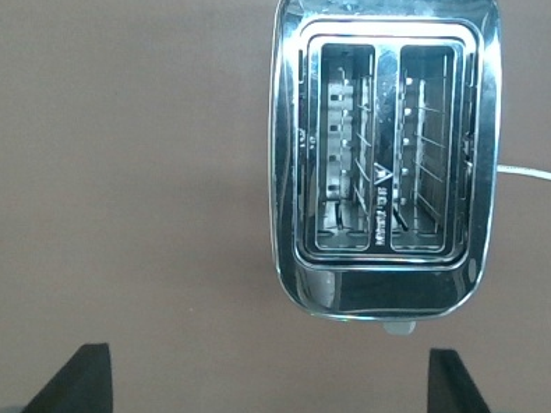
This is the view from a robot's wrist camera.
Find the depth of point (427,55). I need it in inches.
14.2 in
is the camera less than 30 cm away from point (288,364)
no
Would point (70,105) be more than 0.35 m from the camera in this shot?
yes
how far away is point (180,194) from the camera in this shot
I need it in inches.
22.3 in
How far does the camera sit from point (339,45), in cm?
34.9 cm
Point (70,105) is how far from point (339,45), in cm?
32.4 cm
